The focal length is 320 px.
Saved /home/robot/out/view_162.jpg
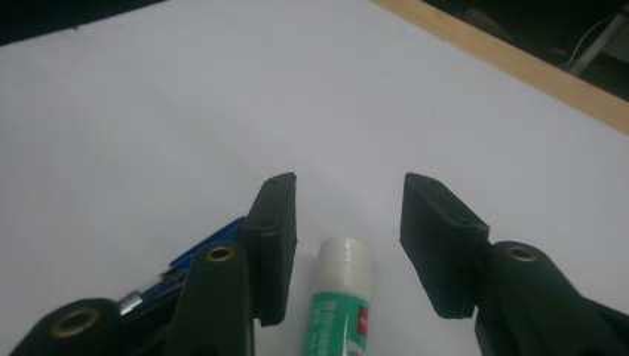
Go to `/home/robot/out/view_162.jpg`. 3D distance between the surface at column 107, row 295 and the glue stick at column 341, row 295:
10.4 cm.
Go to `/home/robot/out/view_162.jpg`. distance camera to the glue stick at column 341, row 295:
13.0 cm.
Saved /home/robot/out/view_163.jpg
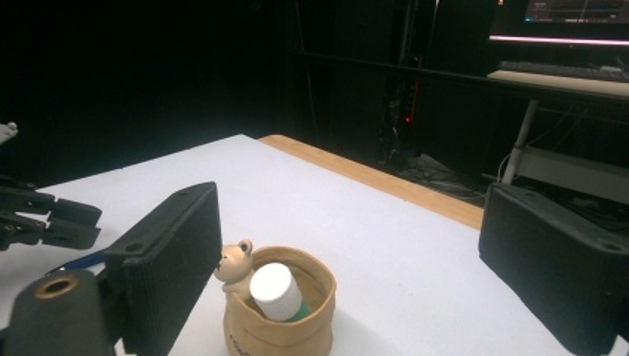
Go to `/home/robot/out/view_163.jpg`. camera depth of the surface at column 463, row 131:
179.1 cm.
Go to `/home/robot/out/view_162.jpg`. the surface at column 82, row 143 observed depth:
19.0 cm.
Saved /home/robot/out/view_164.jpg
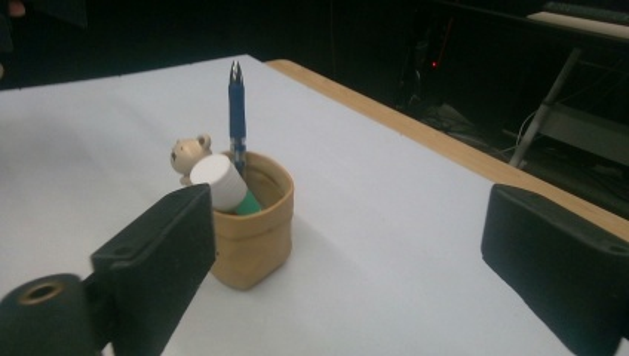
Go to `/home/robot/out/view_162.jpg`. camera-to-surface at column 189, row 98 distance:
22.4 cm.
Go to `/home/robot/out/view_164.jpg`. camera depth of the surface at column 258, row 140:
41.8 cm.
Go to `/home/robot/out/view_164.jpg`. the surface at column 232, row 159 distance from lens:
24.9 cm.
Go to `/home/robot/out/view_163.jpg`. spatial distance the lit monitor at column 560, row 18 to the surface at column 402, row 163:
112.6 cm.
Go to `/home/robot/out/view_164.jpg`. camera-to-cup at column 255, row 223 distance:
20.4 cm.
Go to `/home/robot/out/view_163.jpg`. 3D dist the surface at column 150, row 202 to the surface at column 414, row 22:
198.0 cm.
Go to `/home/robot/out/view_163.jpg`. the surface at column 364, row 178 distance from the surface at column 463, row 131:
144.1 cm.
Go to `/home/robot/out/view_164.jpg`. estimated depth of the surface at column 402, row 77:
179.9 cm.
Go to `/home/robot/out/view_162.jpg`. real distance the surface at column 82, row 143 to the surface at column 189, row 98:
7.0 cm.
